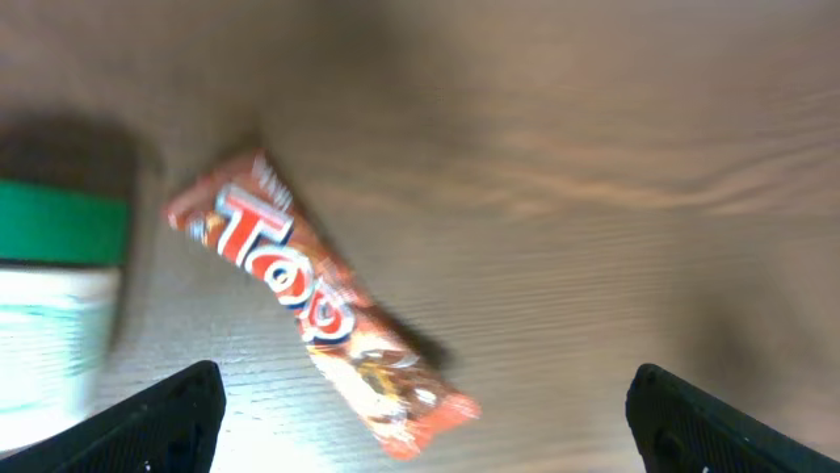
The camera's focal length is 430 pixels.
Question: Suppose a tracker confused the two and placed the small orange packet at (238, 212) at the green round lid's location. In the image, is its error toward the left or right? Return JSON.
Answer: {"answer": "left"}

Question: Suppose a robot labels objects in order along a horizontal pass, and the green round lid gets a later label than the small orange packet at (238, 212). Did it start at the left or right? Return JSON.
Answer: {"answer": "right"}

